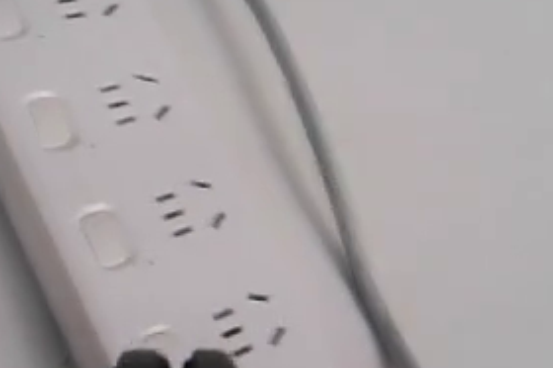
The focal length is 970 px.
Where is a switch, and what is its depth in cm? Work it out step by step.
Location: (99, 224)
Opposite edges: (93, 209), (120, 266)
Apparent span = √((120 - 93)² + (266 - 209)²) = 63 px
Real span ≈ 2.0 cm
Depth = focal length · real span / apparent span = 970 · 2.0 / 63 = 30.8 cm
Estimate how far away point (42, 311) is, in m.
0.308
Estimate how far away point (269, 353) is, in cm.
30.3
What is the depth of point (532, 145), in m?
0.437
